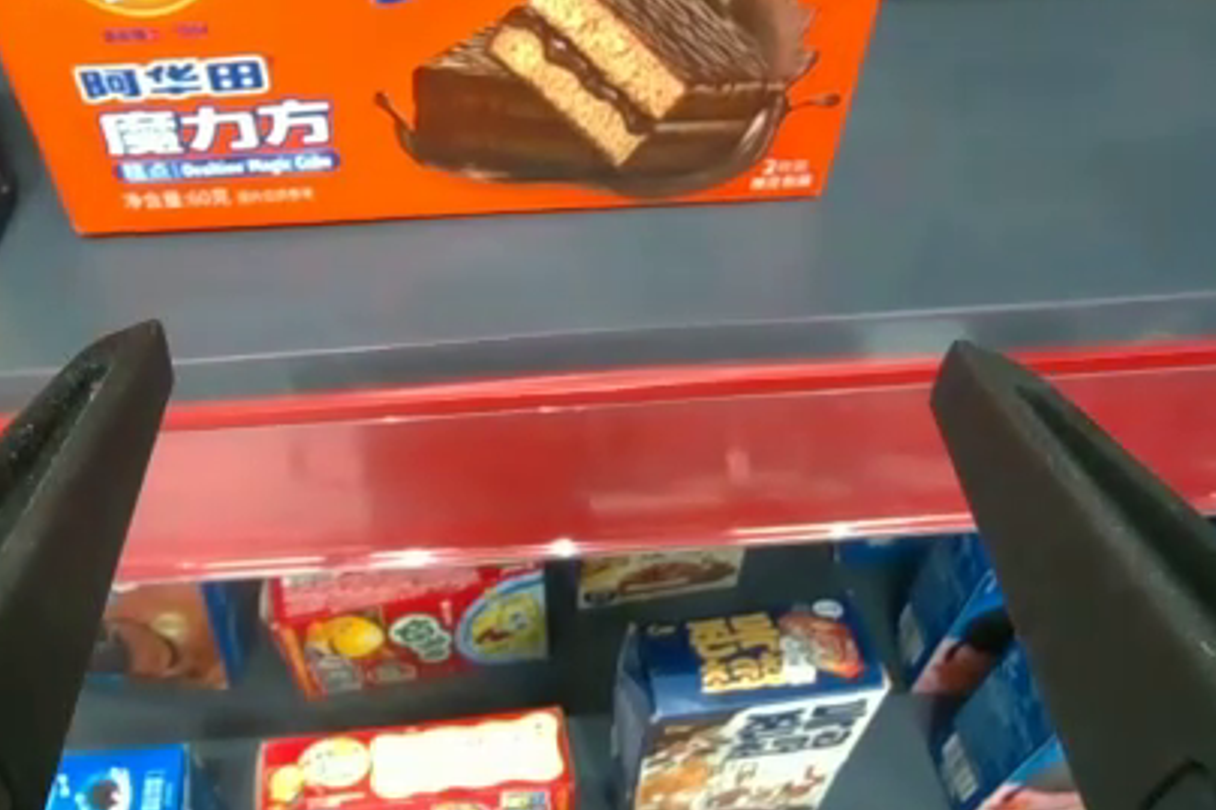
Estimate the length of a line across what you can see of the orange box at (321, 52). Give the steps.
True span ≈ 17.5 cm
Edges: (1, 52), (865, 52)
Span in the image = 865 - 1 = 864 px
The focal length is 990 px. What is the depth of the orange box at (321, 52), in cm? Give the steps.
Depth = focal length × true span / span in the image = 990 × 17.5 / 864 = 20.1 cm
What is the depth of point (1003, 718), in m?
0.476
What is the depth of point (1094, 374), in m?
0.207
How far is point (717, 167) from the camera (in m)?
0.226
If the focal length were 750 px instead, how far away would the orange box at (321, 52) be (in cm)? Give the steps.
Depth = focal length × true span / span in the image = 750 × 17.5 / 864 = 15.2 cm
